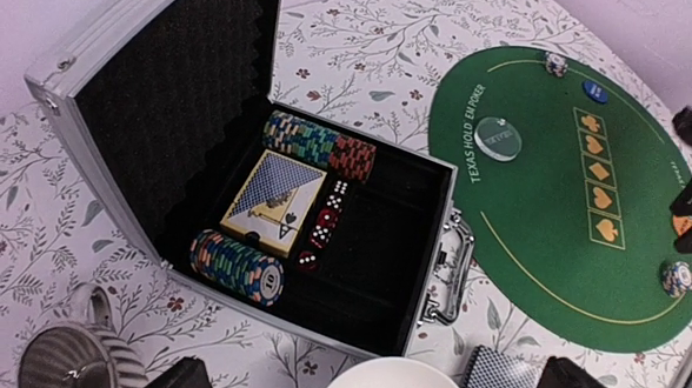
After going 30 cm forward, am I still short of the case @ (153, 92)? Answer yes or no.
no

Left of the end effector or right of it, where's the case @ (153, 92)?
Hmm, left.

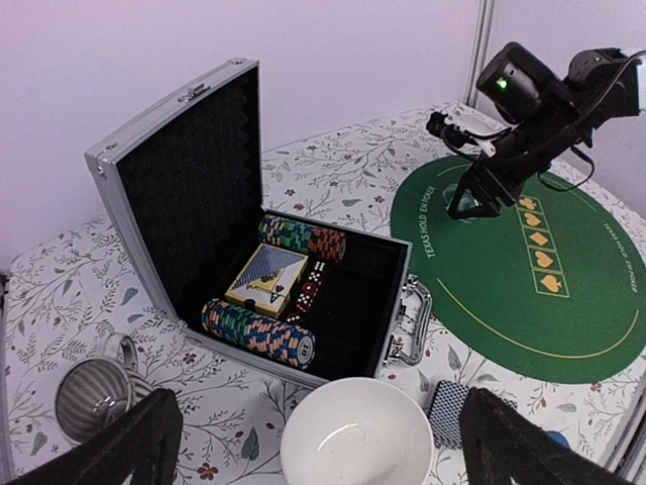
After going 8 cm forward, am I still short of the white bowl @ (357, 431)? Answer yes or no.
yes

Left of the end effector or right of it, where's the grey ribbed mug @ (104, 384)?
Hmm, left.

